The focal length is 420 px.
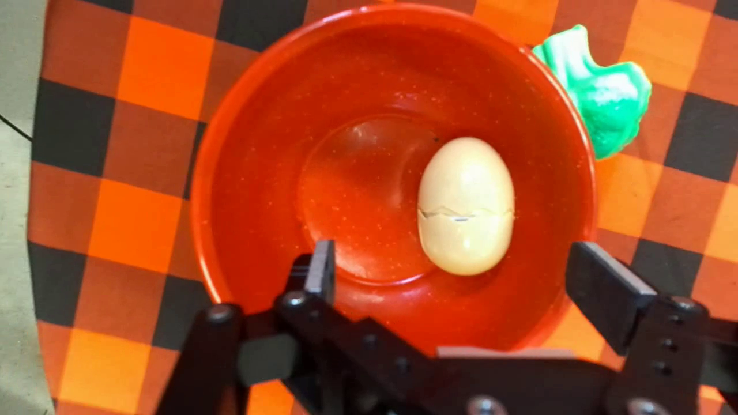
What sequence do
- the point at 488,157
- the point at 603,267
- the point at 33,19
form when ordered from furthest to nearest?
the point at 33,19 → the point at 488,157 → the point at 603,267

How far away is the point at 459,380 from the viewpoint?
7.8cm

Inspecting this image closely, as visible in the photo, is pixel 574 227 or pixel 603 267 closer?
pixel 603 267

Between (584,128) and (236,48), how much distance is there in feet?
0.52

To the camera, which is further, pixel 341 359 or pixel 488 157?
pixel 488 157

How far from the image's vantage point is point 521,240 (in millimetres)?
197

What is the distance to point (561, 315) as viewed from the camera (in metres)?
0.17

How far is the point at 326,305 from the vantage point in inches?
4.47

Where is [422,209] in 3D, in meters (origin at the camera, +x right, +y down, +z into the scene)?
(0.024, 0.000, 0.198)

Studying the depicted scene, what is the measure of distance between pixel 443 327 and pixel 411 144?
0.09 metres

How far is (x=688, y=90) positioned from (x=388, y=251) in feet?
0.57

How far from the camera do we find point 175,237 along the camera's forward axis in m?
0.21

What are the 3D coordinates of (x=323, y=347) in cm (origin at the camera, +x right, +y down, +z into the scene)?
(-1.1, 3.1, 9.5)

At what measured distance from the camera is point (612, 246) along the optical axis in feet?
0.74

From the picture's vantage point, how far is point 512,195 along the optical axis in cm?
19.7

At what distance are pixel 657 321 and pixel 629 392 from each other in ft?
0.12

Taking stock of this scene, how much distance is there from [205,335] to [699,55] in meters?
0.26

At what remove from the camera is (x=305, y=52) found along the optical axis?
159 millimetres

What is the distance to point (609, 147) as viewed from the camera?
176 millimetres

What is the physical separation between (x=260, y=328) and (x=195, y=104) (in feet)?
0.45

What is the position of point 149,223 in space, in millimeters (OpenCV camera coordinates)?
(-112, 7, 212)

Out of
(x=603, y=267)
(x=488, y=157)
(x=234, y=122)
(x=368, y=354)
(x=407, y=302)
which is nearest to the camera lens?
(x=368, y=354)

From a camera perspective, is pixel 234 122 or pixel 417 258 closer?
pixel 234 122
